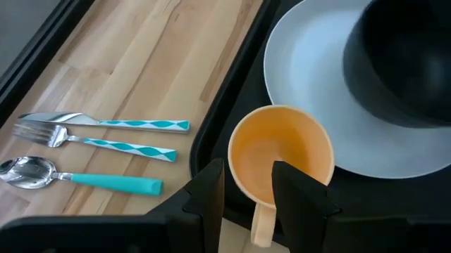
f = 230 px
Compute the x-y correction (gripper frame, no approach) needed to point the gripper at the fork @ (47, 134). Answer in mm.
left: 243 millimetres / down: 52 millimetres

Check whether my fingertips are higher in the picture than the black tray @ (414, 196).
yes

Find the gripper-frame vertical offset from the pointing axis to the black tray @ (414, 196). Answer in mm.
down: 105 millimetres

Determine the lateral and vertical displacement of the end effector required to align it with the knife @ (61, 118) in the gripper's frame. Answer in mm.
left: 230 millimetres / down: 34 millimetres

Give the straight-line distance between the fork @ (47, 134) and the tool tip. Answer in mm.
303 millimetres

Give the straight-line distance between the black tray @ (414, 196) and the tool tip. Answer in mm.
256 millimetres

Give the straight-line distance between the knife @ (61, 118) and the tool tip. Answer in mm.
298 millimetres

